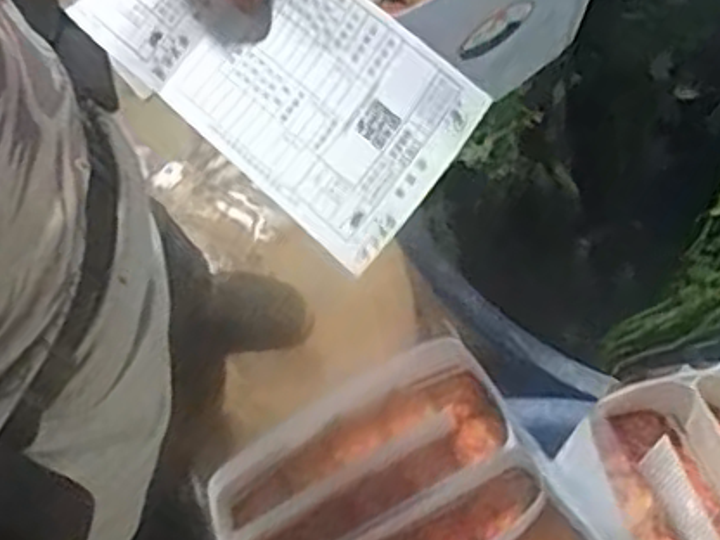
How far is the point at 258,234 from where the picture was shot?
1.374m

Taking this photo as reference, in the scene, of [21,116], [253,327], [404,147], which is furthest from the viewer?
[253,327]

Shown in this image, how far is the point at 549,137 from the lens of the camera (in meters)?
1.074

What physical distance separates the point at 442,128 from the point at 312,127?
5.9cm

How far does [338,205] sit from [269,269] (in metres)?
0.965

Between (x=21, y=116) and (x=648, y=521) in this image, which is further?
(x=648, y=521)

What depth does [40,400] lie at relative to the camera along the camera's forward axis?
41.3 cm

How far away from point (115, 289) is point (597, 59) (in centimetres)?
86.5

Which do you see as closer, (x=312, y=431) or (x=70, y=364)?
(x=70, y=364)

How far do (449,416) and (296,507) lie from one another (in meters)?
0.125

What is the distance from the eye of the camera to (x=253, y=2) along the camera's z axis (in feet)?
1.374

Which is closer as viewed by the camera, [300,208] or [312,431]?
[300,208]

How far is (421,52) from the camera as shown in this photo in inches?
15.38

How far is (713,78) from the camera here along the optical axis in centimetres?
113.3

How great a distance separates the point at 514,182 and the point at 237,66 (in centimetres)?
63.9

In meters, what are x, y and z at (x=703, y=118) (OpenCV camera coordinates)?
(0.402, -0.178, 1.142)

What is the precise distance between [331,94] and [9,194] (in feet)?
0.463

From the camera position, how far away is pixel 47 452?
432mm

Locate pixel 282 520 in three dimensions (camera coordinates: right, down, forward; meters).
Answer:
(-0.054, 0.174, 0.679)

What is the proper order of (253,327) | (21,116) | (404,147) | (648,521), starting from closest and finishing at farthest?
(21,116) → (404,147) → (648,521) → (253,327)

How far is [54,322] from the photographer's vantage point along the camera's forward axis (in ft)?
1.282

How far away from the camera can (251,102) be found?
420 mm

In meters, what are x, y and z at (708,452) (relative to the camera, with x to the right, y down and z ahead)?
(0.235, 0.123, 0.669)
